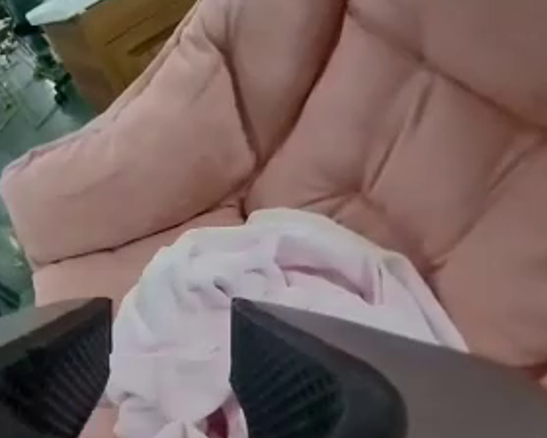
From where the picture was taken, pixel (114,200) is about 14.5 in away.
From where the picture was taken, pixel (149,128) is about 13.8 in away.
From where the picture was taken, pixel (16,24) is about 32.2 in away.
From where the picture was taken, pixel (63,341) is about 2.5 in away.
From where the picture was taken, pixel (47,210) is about 13.8 in away.
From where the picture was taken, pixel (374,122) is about 11.8 in away.
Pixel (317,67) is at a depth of 12.9 in.
